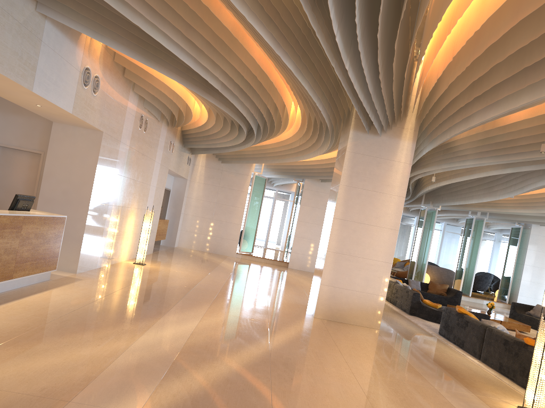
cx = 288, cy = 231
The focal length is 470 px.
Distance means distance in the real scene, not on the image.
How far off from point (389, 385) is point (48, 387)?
349cm

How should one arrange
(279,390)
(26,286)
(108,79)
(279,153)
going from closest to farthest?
1. (279,390)
2. (26,286)
3. (108,79)
4. (279,153)

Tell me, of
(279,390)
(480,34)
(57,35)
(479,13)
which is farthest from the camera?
(57,35)

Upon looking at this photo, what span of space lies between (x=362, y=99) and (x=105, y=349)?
4641 mm

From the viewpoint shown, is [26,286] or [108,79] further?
[108,79]

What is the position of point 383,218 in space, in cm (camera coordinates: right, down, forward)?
(175, -24, 872)

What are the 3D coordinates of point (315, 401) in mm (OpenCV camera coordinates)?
(246, 1585, 4388)

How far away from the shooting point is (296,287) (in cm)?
1264

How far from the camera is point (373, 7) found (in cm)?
554

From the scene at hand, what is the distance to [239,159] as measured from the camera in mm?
17053

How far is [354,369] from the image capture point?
5726 millimetres

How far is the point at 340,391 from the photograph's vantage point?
189 inches

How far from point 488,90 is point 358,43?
7.26 ft

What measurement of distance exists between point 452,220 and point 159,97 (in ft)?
64.6

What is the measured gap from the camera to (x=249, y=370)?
4.91m

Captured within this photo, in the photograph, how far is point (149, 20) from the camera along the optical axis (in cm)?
543

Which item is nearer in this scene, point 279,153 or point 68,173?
point 68,173

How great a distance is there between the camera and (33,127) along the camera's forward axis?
8592mm

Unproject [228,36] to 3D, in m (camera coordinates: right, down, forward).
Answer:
(-0.82, -2.64, 6.41)

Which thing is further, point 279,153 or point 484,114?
point 279,153

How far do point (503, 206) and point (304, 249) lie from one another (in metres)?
7.26

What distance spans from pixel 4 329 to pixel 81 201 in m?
4.12

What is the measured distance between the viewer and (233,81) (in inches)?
305
